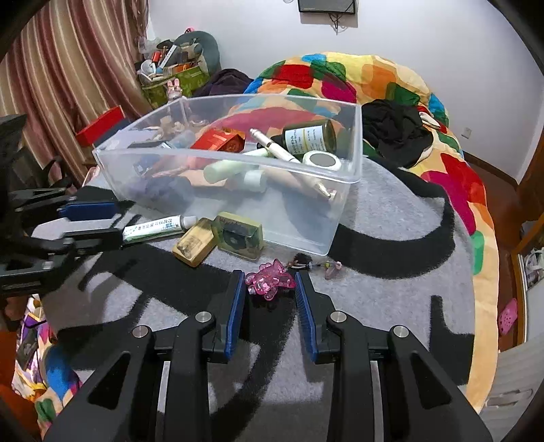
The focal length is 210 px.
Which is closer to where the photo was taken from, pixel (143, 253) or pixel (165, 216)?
Pixel (143, 253).
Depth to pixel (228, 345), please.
65 millimeters.
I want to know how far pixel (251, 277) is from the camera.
127 millimeters.
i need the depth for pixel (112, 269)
149 millimeters.
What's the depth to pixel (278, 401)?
86 millimeters.
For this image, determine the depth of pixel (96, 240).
117 millimeters.
